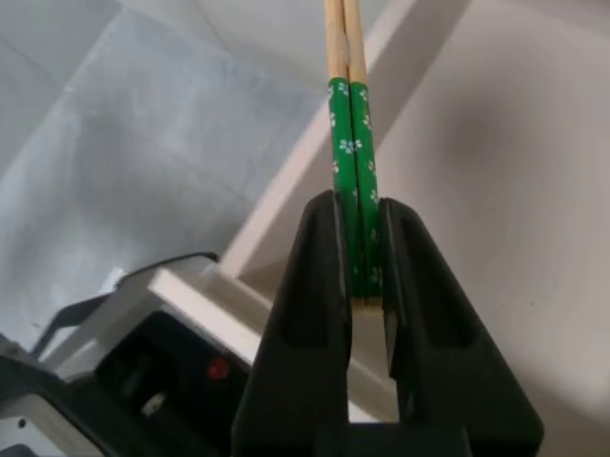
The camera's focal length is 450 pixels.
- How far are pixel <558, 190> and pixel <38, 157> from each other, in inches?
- about 44.1 inches
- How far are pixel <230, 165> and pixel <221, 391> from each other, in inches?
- about 18.1 inches
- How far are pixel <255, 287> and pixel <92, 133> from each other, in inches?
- about 34.3 inches
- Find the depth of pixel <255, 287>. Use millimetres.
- about 369 millimetres
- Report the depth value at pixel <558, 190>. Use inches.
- about 16.9 inches
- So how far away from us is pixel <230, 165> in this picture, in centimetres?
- about 93.8 centimetres
